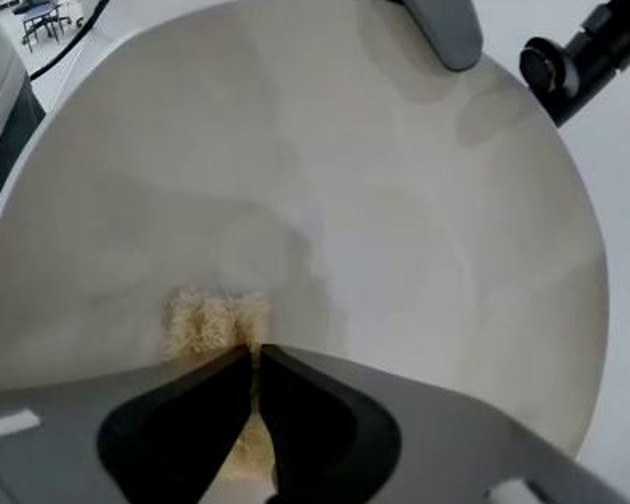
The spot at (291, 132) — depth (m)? 0.146m
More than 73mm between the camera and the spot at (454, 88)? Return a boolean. true
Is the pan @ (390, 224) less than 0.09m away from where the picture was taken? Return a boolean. false
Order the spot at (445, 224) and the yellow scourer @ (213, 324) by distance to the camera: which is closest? the yellow scourer @ (213, 324)
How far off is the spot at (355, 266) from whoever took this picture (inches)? 6.9in
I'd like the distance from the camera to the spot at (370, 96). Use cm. 14.3cm
